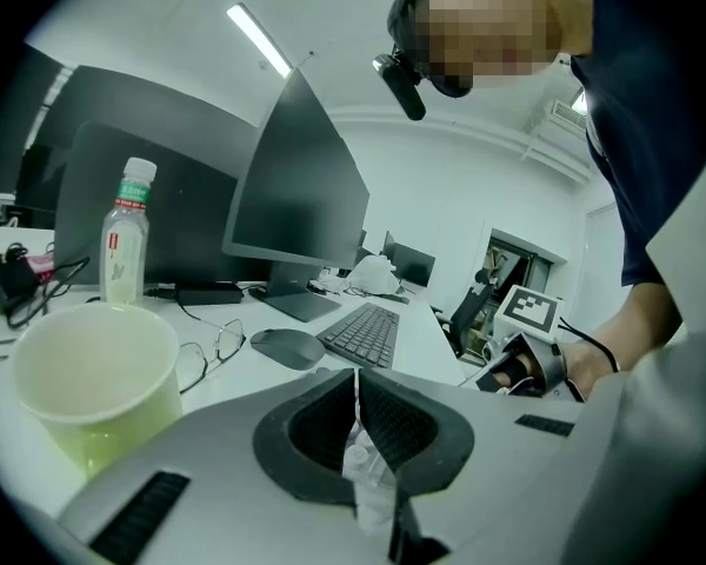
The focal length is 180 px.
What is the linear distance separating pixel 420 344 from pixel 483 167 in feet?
8.114

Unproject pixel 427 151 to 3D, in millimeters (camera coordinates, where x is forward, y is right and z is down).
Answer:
(1888, 957, -1691)

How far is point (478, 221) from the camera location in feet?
5.768

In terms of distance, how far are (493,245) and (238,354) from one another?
8.693 ft

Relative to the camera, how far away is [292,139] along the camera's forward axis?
234 mm

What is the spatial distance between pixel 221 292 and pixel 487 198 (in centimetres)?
253.9

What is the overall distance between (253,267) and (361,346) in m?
0.360

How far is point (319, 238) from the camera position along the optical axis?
407 millimetres

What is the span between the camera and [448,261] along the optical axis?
1.886 metres

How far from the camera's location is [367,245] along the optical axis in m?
2.177

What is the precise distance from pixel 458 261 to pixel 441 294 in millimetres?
424

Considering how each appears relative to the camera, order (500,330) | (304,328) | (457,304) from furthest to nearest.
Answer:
(457,304) → (304,328) → (500,330)

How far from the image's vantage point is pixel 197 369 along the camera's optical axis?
0.465 ft

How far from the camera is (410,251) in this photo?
1.872 metres

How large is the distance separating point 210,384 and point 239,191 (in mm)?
227

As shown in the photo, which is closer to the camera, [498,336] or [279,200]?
[498,336]

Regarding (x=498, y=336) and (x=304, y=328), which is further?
(x=304, y=328)

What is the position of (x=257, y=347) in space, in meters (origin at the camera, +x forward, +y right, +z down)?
(0.218, -0.131, 0.089)

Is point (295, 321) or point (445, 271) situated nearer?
point (295, 321)

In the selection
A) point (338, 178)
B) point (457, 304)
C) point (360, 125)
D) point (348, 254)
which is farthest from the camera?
point (360, 125)

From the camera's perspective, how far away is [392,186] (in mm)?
2054

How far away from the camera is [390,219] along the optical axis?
6.833 ft

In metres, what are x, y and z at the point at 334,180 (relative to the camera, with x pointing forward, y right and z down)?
(0.397, -0.044, -0.248)
